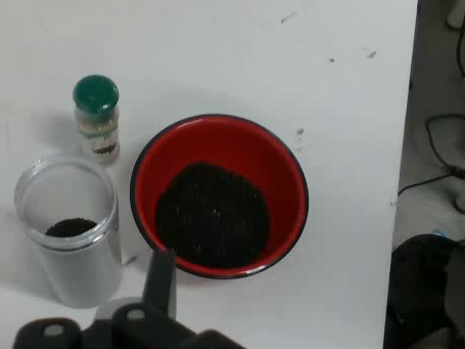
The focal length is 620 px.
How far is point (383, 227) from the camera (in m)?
0.60
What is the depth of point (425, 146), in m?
1.36
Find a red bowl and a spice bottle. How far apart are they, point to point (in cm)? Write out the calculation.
Red bowl: pixel (232, 142), depth ≈ 57.9 cm
Spice bottle: pixel (95, 95), depth ≈ 50.7 cm
Offset across the image ≈ 11.9 cm
Depth offset = 57.9 - 50.7 = 7.2 cm
Straight-line distance = sqrt(offset across the image^2 + depth offset^2) = sqrt(11.9^2 + 7.2^2) = 13.9 cm
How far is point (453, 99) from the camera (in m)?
1.42
